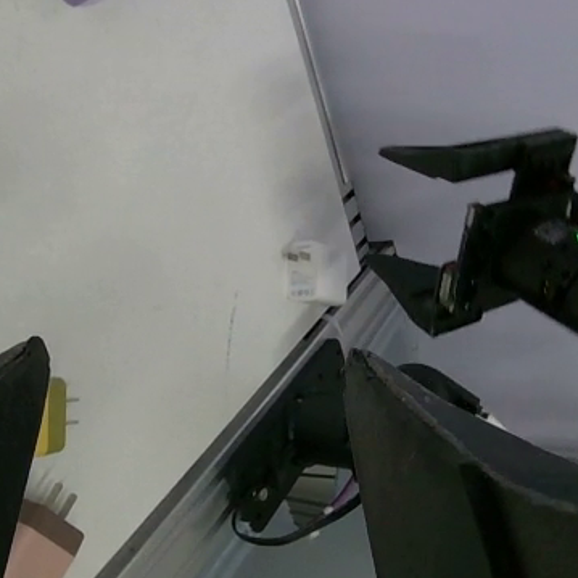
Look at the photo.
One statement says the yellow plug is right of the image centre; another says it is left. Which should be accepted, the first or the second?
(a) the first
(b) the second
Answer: b
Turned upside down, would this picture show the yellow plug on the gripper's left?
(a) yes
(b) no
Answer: b
